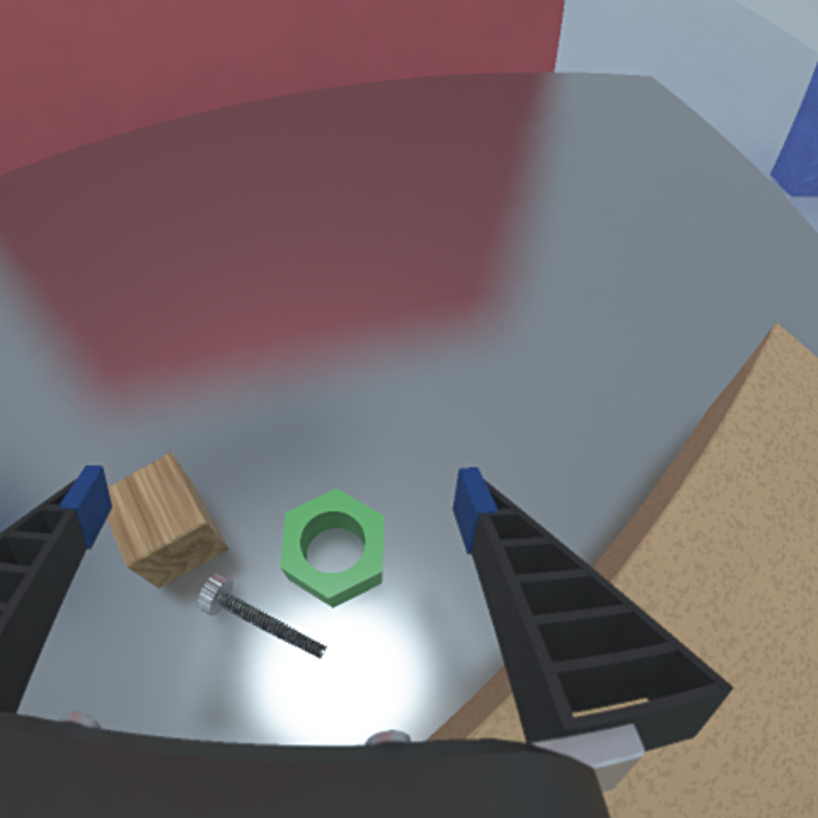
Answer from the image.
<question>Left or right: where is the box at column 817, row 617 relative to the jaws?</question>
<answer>Right</answer>
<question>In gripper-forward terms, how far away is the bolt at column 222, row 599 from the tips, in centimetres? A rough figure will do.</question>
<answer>Approx. 2 centimetres</answer>
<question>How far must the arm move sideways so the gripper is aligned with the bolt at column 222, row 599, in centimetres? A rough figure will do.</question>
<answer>Left by 2 centimetres</answer>
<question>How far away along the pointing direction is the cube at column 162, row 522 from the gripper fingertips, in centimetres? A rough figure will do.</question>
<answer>Approx. 3 centimetres</answer>
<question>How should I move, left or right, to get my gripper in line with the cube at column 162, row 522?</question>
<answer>Left</answer>
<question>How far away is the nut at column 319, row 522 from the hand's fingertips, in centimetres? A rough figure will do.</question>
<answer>Approx. 6 centimetres</answer>
